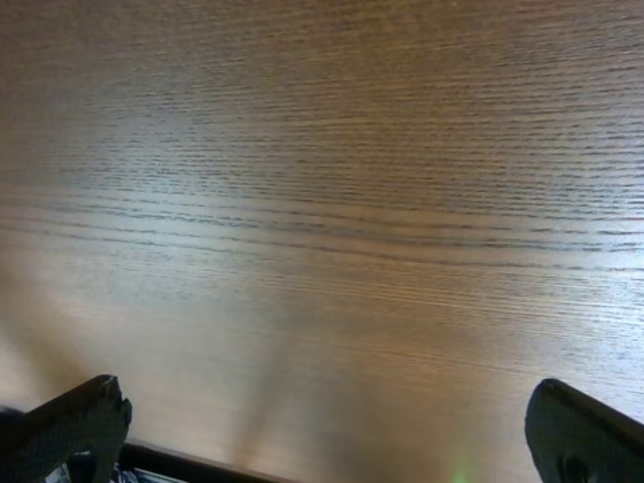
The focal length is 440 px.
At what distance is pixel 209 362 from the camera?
0.32 m

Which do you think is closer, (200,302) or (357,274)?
(357,274)

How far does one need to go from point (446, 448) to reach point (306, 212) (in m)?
0.20

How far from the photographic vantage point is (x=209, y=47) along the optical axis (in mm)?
165

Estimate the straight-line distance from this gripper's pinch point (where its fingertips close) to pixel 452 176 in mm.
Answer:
108

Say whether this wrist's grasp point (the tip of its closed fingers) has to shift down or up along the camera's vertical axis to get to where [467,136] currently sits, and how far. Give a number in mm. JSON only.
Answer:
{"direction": "up", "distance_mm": 73}

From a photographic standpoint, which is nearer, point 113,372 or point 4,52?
point 4,52

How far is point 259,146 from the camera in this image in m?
0.19

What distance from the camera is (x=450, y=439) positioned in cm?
28.9

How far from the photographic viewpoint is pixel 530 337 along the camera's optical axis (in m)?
0.21

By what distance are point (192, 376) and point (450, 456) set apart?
201 mm

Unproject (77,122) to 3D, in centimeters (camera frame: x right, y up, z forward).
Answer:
(-11.8, 5.8, 21.0)

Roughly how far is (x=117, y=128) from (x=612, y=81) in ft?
0.65

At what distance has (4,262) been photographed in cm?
31.8

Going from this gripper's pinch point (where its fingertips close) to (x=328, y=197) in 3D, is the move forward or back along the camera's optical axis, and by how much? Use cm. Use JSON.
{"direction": "forward", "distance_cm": 9.9}

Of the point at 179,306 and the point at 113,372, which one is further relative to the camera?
the point at 113,372

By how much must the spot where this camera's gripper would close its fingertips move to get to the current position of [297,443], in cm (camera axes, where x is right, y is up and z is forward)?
(-2.1, -13.5, 27.0)

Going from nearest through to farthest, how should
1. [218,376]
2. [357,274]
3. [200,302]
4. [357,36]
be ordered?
[357,36] → [357,274] → [200,302] → [218,376]

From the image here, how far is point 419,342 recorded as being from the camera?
0.24 meters

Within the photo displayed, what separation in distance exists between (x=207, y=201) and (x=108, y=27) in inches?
3.32

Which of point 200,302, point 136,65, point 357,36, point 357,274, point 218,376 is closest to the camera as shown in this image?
point 357,36

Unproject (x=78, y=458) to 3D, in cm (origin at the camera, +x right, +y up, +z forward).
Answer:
(-4.5, -4.0, 8.0)

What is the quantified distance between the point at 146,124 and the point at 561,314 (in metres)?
0.21

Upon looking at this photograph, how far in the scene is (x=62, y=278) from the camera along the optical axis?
307 mm

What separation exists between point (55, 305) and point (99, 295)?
59mm

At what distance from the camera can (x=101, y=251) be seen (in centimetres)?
27.2

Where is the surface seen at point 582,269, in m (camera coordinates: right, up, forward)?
(0.107, -0.011, 0.177)
